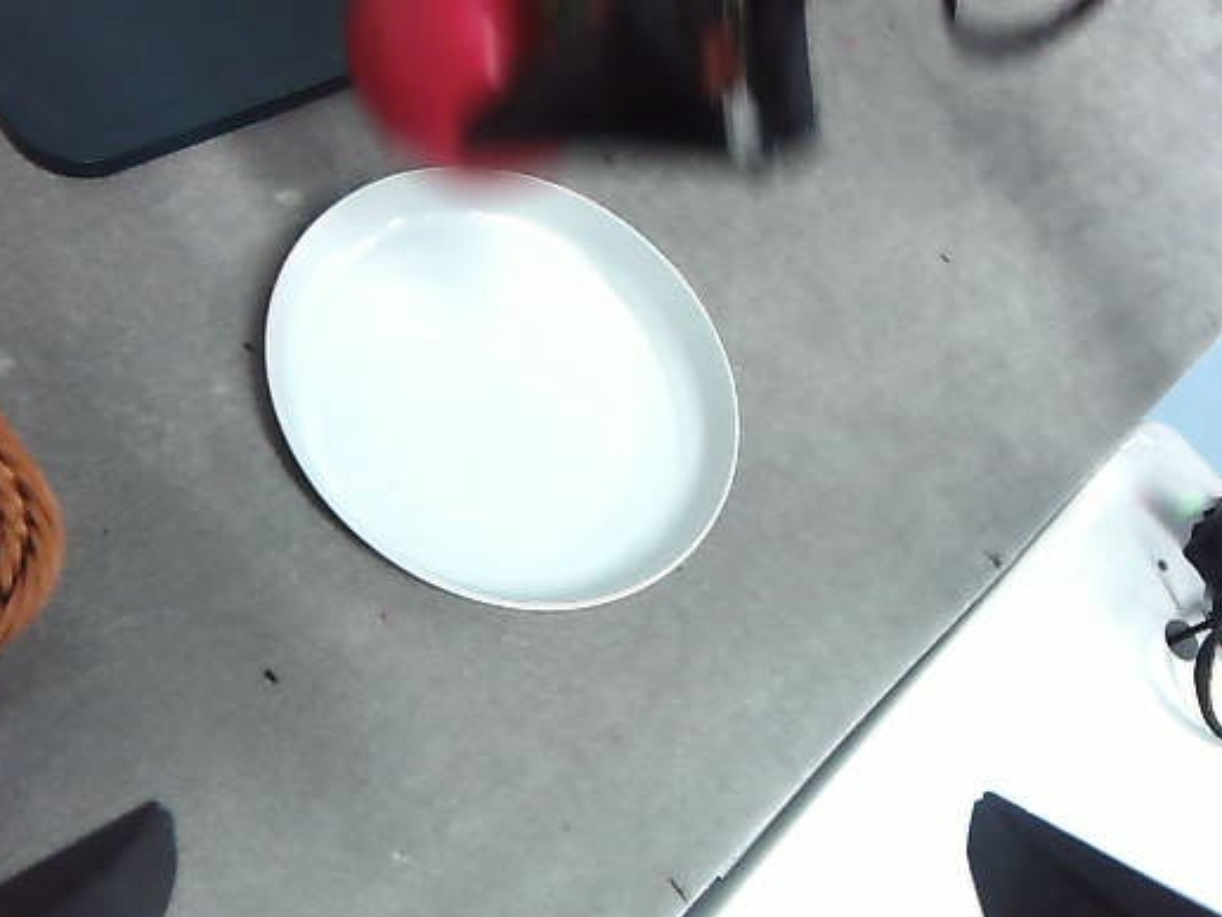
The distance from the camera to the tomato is 28.5 cm.
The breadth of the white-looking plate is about 19.1 cm.
